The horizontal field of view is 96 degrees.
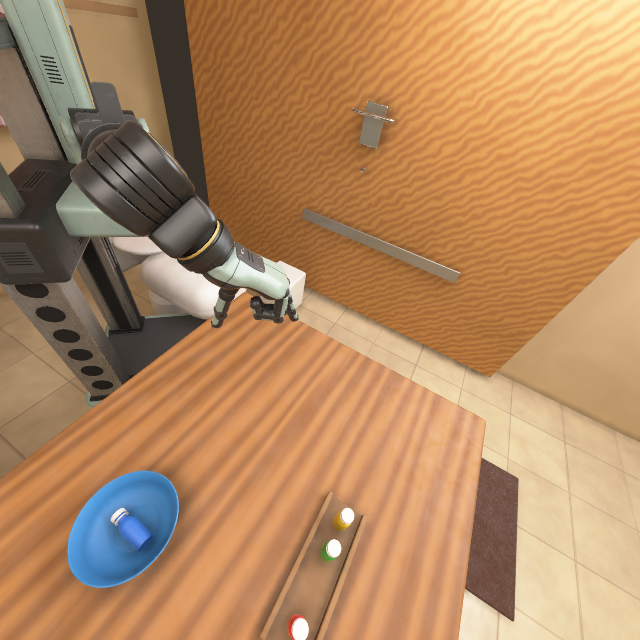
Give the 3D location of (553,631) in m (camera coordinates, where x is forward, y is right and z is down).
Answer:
(1.065, 0.870, 1.161)

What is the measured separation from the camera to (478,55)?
105.4cm

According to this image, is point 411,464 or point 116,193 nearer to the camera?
point 116,193

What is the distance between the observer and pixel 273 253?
215.4 cm

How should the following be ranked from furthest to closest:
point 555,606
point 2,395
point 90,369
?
1. point 2,395
2. point 555,606
3. point 90,369

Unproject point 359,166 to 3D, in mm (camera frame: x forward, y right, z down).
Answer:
(1486, 205, -798)

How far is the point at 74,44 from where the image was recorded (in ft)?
2.355

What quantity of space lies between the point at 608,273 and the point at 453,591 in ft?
5.023

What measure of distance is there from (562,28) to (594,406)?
6.144ft

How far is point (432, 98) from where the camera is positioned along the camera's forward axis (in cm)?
118.7

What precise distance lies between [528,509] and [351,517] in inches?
54.78

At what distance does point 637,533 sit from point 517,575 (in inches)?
28.27

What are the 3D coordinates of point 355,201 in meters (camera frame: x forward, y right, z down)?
(1.606, 0.199, -0.665)

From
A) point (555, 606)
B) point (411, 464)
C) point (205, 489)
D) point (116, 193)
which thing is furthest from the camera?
point (555, 606)

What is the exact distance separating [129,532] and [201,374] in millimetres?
323

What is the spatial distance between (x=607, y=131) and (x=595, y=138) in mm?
32

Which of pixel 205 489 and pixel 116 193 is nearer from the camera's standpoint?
pixel 116 193

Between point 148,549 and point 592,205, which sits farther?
point 592,205

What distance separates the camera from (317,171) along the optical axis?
1614 mm

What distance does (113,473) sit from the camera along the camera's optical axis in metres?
0.537

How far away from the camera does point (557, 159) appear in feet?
3.641

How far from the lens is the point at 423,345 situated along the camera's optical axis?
6.513 feet

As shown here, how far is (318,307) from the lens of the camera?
2.086 metres
